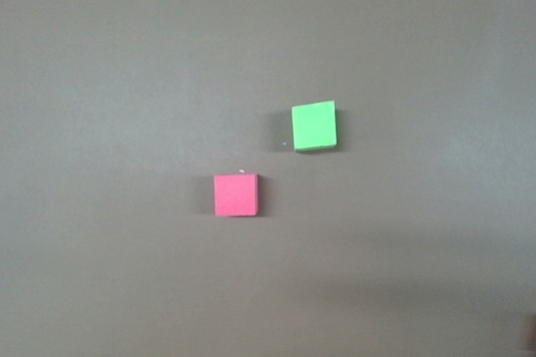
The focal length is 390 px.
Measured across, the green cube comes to 5.9 cm.
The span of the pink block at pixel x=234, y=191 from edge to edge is 6.2 cm.
